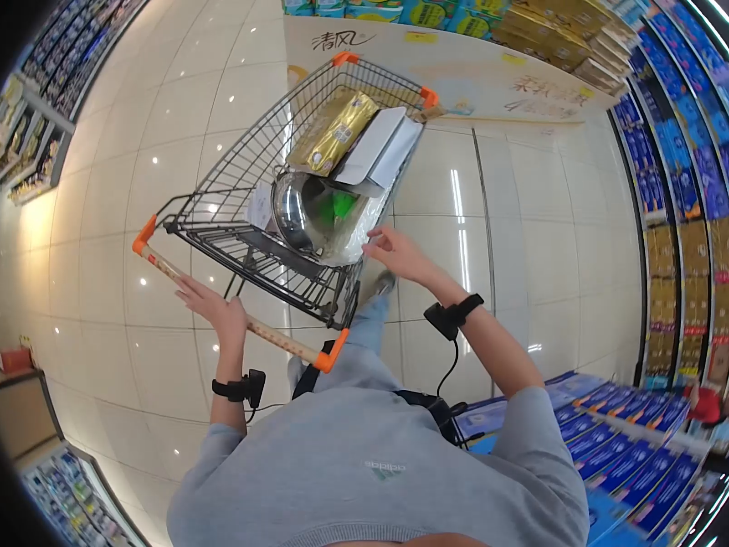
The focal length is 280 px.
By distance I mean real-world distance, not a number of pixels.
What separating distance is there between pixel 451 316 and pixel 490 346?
9.8 centimetres

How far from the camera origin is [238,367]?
43.0 cm

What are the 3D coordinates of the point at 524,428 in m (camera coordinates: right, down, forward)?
(0.214, 0.218, 0.296)

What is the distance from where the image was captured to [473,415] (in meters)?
1.43

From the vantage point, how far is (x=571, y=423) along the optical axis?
1.03 metres

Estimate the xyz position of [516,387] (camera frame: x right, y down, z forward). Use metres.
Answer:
(0.232, 0.181, 0.364)

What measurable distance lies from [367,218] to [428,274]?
39.0 cm

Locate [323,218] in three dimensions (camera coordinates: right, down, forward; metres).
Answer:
(-0.146, -0.193, 0.979)

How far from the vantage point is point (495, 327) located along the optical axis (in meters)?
0.39

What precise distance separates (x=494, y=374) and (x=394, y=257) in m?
0.26

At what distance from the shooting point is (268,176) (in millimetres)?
891

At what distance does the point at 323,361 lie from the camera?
489 mm

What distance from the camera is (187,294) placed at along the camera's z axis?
458 mm

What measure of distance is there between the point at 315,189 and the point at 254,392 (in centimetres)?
71.8

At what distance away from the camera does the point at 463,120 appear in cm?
160.7

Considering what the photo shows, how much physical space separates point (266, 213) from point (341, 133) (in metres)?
0.36

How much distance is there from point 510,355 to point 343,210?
77.1cm

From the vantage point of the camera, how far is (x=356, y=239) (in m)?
0.76
